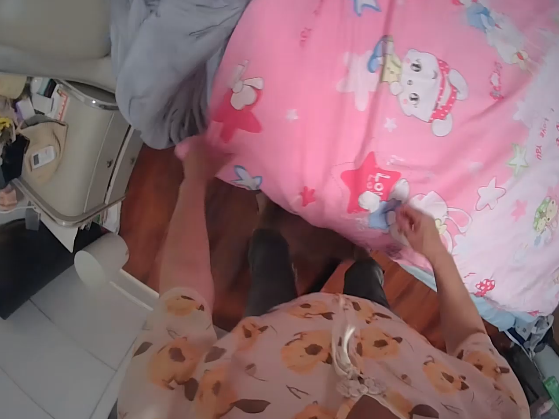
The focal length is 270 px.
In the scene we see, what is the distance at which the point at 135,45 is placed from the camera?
0.462 metres

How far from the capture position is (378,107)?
0.517m

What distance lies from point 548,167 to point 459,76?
437mm

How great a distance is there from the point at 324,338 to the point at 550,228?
913mm

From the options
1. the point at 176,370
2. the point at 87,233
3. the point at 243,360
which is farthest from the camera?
the point at 87,233

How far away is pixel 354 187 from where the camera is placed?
0.574 meters

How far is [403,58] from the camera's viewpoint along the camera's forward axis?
46.8cm

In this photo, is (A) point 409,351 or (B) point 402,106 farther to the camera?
(B) point 402,106

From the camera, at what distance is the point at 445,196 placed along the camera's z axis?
0.565 m

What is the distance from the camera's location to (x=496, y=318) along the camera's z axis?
0.883 m

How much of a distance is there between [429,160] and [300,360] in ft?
1.701

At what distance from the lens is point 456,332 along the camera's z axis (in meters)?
0.347

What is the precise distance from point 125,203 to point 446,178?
1.292 meters

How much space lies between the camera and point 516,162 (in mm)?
516

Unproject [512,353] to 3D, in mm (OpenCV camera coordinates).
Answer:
(1787, 1122, 1279)

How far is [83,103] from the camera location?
1.995 ft

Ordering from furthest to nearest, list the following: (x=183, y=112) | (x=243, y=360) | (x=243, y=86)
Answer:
(x=183, y=112)
(x=243, y=86)
(x=243, y=360)

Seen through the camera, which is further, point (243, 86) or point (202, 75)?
point (202, 75)

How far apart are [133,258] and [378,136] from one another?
1.311 metres

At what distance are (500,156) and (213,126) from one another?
717mm

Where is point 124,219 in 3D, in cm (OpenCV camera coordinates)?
(-77.9, 4.9, 120.1)

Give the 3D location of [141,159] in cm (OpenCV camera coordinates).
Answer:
(-59.6, -21.8, 104.8)
